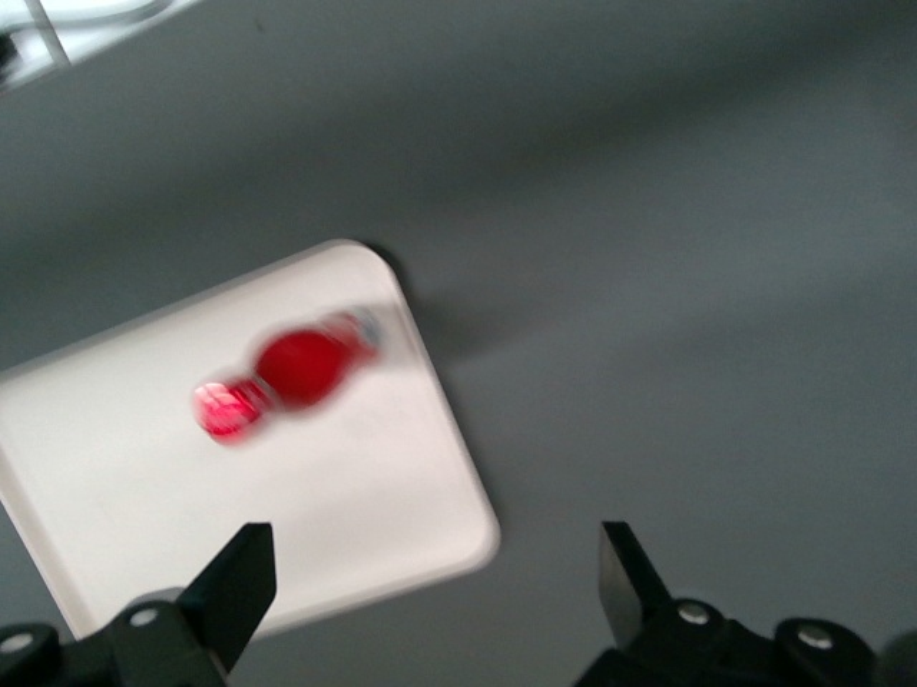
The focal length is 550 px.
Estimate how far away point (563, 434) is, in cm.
41.5
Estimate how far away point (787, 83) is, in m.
0.36
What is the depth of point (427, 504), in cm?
43.0
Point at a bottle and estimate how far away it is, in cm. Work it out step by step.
Pixel: (301, 365)
Opposite edges: (271, 341), (304, 407)
Apparent size = √((304 - 271)² + (407 - 341)²) = 74 px
Real size ≈ 4.0 cm
Depth = focal length · real size / apparent size = 550 · 4.0 / 74 = 29.7 cm
